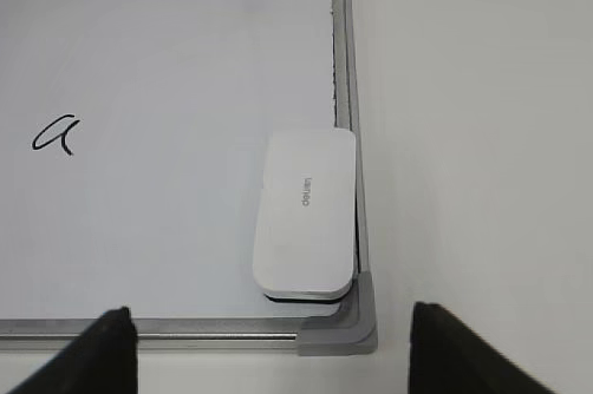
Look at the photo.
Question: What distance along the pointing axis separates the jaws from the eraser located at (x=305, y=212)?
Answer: 25.0 cm

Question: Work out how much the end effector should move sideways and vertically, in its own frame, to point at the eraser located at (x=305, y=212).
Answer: 2.8 cm to the right; 7.8 cm down

